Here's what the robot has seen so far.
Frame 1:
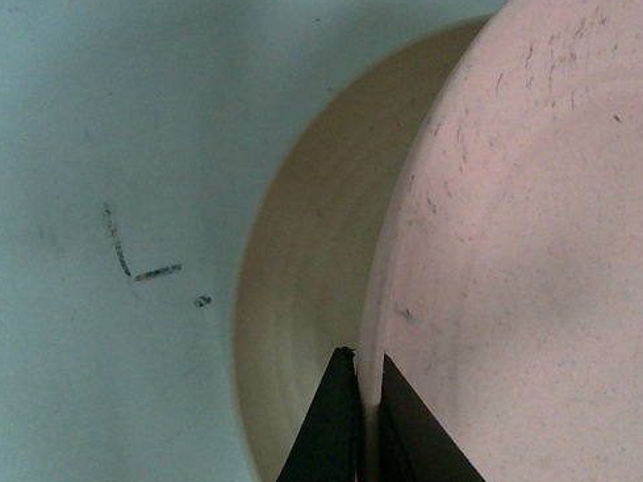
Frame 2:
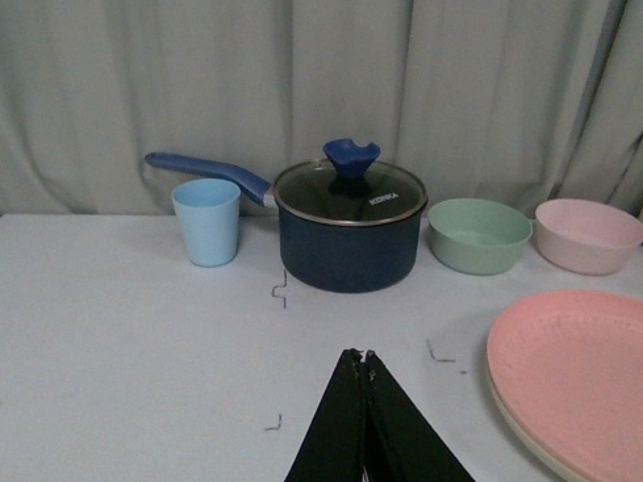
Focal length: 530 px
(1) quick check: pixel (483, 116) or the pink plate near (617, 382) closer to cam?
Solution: pink plate near (617, 382)
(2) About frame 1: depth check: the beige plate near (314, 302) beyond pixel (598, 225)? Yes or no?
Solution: yes
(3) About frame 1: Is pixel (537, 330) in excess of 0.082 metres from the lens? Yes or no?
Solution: yes
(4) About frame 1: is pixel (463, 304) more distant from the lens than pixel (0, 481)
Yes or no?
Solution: no
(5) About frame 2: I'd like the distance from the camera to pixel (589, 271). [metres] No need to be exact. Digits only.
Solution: 0.61
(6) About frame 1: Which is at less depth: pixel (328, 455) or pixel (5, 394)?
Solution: pixel (328, 455)
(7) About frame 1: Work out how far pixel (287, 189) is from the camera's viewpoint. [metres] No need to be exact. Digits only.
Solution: 0.18
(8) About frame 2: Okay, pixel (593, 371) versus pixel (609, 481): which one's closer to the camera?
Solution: pixel (609, 481)
